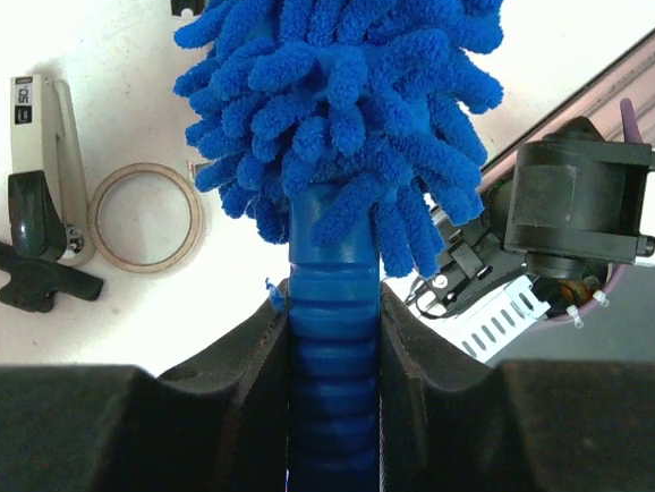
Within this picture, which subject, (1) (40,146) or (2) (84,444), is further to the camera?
(1) (40,146)

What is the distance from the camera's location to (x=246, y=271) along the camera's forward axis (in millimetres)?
384

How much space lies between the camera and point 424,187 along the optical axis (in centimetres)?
11.8

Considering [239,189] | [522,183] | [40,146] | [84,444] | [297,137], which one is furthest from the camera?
[40,146]

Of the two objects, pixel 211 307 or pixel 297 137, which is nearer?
pixel 297 137

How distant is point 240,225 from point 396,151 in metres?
0.293

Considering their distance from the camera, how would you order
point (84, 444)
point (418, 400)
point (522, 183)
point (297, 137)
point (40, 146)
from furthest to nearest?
point (40, 146) → point (522, 183) → point (297, 137) → point (418, 400) → point (84, 444)

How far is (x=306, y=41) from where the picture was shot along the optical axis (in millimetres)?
102

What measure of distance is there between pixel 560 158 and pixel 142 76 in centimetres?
33.1

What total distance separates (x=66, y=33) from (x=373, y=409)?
0.413m

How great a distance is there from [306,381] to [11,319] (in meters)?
0.377

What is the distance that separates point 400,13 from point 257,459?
9.6 cm

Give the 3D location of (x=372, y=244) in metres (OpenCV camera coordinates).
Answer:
(0.012, 0.000, 0.115)

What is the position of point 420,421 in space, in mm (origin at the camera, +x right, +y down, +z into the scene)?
(12, 23, 58)

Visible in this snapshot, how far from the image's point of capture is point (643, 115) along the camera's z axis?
15.10 inches

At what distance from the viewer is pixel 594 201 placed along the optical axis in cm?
24.4

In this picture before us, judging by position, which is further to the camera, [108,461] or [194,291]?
[194,291]

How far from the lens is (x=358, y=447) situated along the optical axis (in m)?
0.111

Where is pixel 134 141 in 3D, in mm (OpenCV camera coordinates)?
(-164, -89, 378)

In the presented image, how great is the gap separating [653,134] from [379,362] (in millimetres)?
408

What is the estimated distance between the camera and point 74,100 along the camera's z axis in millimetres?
376

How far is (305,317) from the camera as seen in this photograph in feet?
0.372

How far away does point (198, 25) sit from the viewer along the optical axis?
0.117 m
